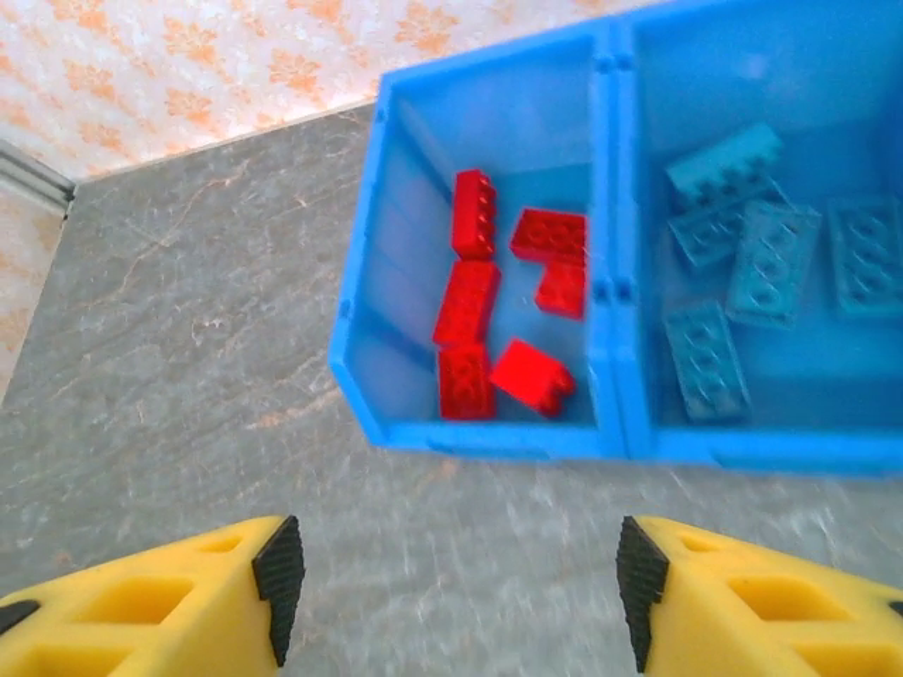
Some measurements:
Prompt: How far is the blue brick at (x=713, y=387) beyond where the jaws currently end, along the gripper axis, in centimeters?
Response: 19.3 centimeters from the fingertips.

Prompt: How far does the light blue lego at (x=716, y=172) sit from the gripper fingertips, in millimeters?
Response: About 316 millimeters.

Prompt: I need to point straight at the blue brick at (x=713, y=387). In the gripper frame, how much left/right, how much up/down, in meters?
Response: You'd move 0.142 meters right and 0.087 meters down.

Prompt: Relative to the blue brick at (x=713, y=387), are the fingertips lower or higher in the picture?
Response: In the picture, the fingertips appear lower than the blue brick at (x=713, y=387).

